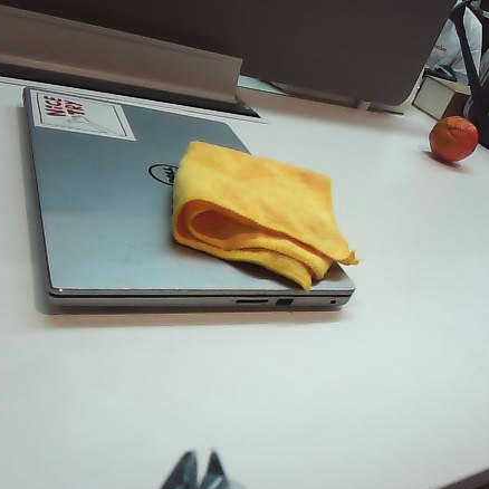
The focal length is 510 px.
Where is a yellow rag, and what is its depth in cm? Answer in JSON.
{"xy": [245, 207], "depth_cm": 37.9}
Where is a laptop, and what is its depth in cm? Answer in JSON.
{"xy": [105, 155], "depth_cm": 44.8}
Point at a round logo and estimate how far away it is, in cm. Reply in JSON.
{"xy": [163, 173], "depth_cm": 45.7}
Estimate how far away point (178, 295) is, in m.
0.33
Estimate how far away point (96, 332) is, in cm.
30.3
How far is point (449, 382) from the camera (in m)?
0.37
